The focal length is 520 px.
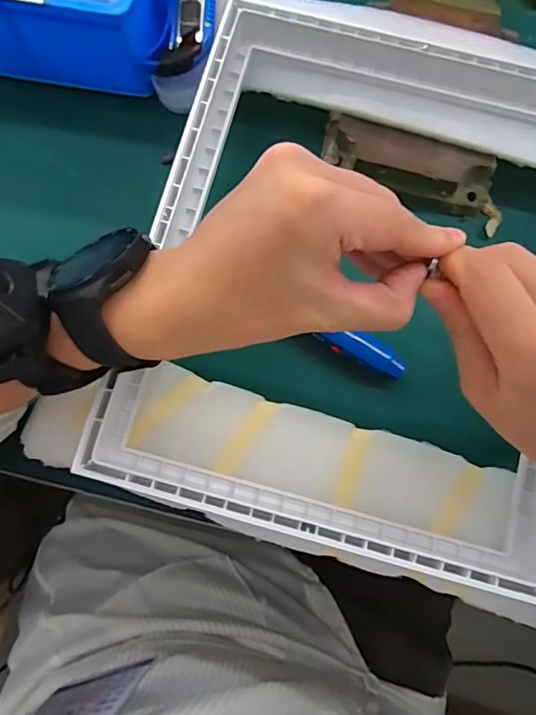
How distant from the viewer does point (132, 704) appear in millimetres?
352

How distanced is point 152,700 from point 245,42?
0.46 metres

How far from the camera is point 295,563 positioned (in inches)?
21.93

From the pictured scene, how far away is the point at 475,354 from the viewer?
9.24 inches

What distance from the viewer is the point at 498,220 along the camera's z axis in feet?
1.24

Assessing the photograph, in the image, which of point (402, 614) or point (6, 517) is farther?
point (6, 517)

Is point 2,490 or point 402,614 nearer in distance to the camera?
point 402,614

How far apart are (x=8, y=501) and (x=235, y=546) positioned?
43.3 cm

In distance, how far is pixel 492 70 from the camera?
0.33m

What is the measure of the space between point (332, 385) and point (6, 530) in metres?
0.65

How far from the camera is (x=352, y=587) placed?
578 mm

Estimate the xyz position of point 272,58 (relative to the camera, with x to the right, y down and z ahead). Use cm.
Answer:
(0.4, -20.9, 35.8)

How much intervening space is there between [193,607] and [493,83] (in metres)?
0.49

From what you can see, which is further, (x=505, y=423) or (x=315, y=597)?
(x=315, y=597)

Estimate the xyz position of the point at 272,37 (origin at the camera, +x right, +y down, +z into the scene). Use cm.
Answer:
(0.4, -21.9, 34.9)

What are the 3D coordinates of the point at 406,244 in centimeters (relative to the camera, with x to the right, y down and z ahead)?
(5.8, -4.7, 21.3)

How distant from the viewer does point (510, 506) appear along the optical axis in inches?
12.22

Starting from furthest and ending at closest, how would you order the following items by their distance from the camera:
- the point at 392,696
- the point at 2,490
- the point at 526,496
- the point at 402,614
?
the point at 2,490, the point at 402,614, the point at 392,696, the point at 526,496

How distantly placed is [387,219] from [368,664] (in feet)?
1.63

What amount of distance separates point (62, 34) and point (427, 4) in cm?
26.4

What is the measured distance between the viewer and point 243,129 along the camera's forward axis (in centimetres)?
42.9

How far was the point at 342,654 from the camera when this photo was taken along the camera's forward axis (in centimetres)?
50.6

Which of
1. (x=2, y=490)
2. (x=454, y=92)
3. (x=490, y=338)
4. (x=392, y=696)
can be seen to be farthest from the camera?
(x=2, y=490)
